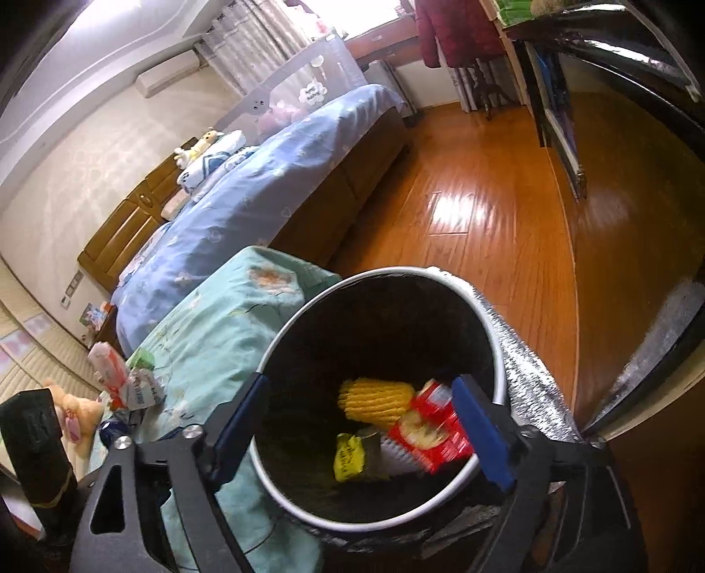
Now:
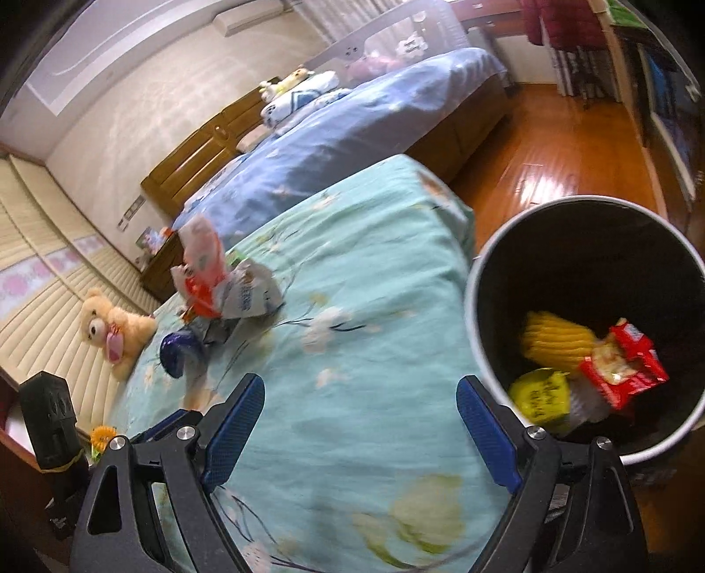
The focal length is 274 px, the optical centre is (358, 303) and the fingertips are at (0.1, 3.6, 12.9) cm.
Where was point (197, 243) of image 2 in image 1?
[100, 363]
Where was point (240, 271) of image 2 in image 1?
[132, 377]
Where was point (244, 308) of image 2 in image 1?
[140, 403]
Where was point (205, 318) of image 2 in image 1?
[123, 408]
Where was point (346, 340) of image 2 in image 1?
[186, 425]
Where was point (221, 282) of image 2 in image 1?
[123, 385]
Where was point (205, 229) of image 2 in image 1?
[102, 355]
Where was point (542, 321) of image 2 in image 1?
[351, 389]
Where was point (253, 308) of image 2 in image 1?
[146, 402]
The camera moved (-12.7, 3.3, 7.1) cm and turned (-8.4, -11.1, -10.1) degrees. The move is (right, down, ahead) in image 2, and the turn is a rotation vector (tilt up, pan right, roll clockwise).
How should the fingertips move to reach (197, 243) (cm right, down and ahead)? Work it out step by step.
In image 1: (100, 363)
Lens distortion: too large to triangulate
Depth by eye: about 18.2 cm
Right of the camera: about -12.5 cm
Down from the camera: about -4.6 cm
Offset = (right, down, depth) - fingertips = (-12.5, -4.6, 18.2) - (0.1, 3.6, 12.9) = (-12.6, -8.2, 5.3) cm
Between the fingers? no
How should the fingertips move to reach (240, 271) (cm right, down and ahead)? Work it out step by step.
In image 1: (132, 377)
Lens distortion: too large to triangulate
Depth by eye: about 21.8 cm
Right of the camera: about -10.1 cm
Down from the camera: about -2.8 cm
Offset = (right, down, depth) - fingertips = (-10.1, -2.8, 21.8) - (0.1, 3.6, 12.9) = (-10.2, -6.4, 8.9) cm
Between the fingers? no
